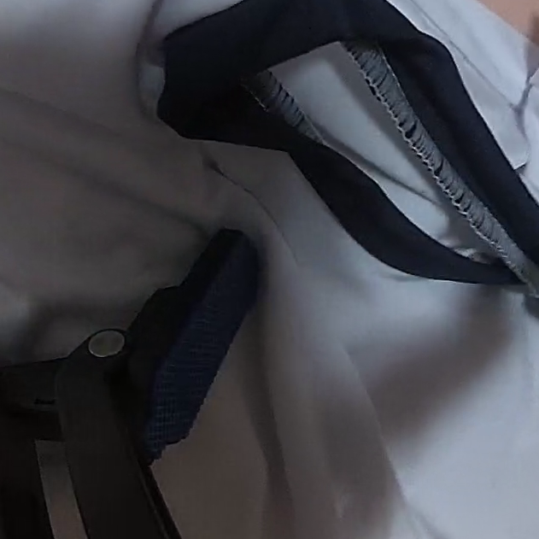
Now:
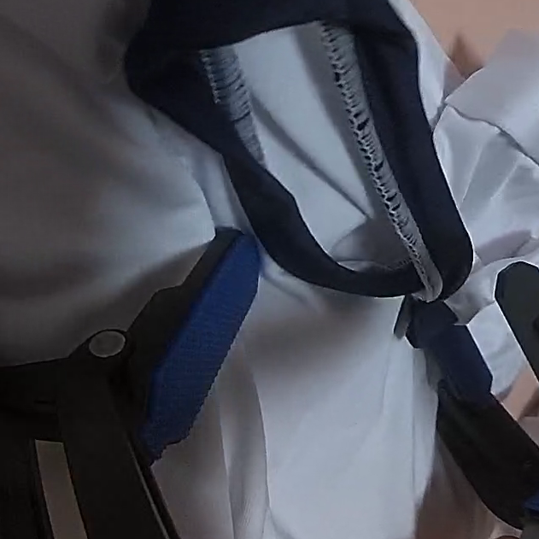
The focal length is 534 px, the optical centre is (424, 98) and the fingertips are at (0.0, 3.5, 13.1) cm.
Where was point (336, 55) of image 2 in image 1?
[365, 70]
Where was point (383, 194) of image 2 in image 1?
[450, 196]
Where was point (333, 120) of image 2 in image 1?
[386, 132]
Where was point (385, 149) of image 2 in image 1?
[443, 152]
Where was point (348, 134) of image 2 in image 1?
[401, 143]
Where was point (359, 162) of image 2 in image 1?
[420, 168]
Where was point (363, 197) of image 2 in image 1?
[437, 200]
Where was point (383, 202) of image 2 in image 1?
[453, 204]
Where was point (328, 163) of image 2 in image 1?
[401, 171]
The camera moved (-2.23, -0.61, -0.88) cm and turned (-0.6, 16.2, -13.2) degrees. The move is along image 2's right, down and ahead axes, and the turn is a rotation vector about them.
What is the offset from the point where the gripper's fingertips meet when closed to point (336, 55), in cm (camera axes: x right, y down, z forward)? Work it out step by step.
Match in image 1: (365, 70)
Lens distortion: small
Corrected for the turn = (365, 70) rotated by (0.6, -16.2, 13.2) degrees = (214, 30)
Parallax in x = 214 − 336 = -122 px
Pixels from centre = 214 − 424 = -210 px
Depth = (focal length × move right − pixels from centre × move ahead) / parallax = (534 × (-2.23) − (-210) × (-0.88)) / (-122) = (-1190.82 − 184.8) / (-122) = -1375.62 / (-122) = 11.3 cm
Right of the camera = (x − centre x) × depth / focal length = (336 − 424) × 11.3 / 534 = -1.9 cm
Down from the camera = (y − centre y) × depth / focal length = (55 − 98) × 11.3 / 534 = -0.9 cm
Offset = (right, down, depth) − fingertips = (-1.9, -0.9, 11.3) − (0.0, 3.5, 13.1) = (-1.9, -4.4, -1.8) cm
Between the fingers? no
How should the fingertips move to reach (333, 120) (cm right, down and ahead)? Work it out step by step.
Match in image 1: (386, 132)
Lens distortion: small
Corrected for the turn = (386, 132) rotated by (0.6, -16.2, 13.2) degrees = (221, 100)
Parallax in x = 221 − 333 = -112 px
Pixels from centre = 221 − 424 = -203 px
Depth = (focal length × move right − pixels from centre × move ahead) / parallax = (534 × (-2.23) − (-203) × (-0.88)) / (-112) = (-1190.82 − 178.64) / (-112) = -1369.46 / (-112) = 12.2 cm
Right of the camera = (x − centre x) × depth / focal length = (333 − 424) × 12.2 / 534 = -2.1 cm
Down from the camera = (y − centre y) × depth / focal length = (120 − 98) × 12.2 / 534 = 0.5 cm
Offset = (right, down, depth) − fingertips = (-2.1, 0.5, 12.2) − (0.0, 3.5, 13.1) = (-2.1, -3.0, -0.9) cm
Between the fingers? no
